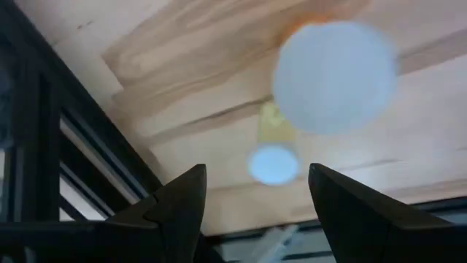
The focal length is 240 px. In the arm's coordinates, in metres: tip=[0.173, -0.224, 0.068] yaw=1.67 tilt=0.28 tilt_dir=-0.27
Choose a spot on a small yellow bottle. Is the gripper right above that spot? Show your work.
Small yellow bottle: at (273, 162)
Going straight down, the gripper lands at: (258, 154)
Offset right in the image: about 0.009 m
Offset up in the image: about -0.004 m
Image right, in the arm's axes = (cos(yaw), sin(yaw)) = (cos(1.67), sin(1.67)) = (-0.099, 0.995)
Image up, in the arm's axes = (-sin(yaw), cos(yaw)) = (-0.995, -0.099)
Move = offset right * image right + offset up * image up = 0.009 * (-0.099, 0.995) + (-0.004) * (-0.995, -0.099) = (0.003, 0.009) m
Goal = tip + move = (0.173, -0.224) + (0.003, 0.009) = (0.176, -0.215) m
Distance to move = sqrt(0.003^2 + 0.009^2) = 0.009 m
Lined up (within 0.02 m)? 0.009 < 0.02, so yes
